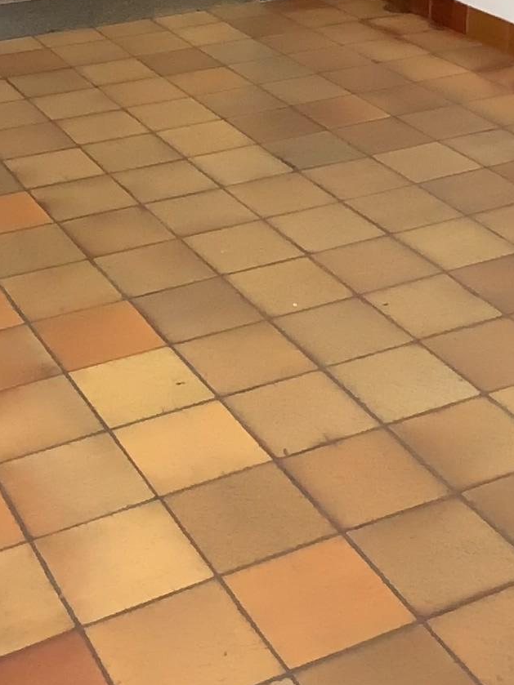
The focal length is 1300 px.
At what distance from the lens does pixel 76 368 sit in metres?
2.87

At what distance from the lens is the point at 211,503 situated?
8.10ft

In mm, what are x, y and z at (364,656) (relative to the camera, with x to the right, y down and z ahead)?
(169, 489, 2124)

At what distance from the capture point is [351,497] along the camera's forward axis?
2483mm

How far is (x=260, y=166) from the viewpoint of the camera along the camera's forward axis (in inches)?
152

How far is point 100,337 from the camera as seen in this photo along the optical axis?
9.79 feet

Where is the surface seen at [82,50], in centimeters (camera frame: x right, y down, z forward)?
(-65, -108, 476)

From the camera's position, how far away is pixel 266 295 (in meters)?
3.16

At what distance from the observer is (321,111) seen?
13.9ft

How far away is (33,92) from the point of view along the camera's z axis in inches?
172

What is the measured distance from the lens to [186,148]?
13.0 ft
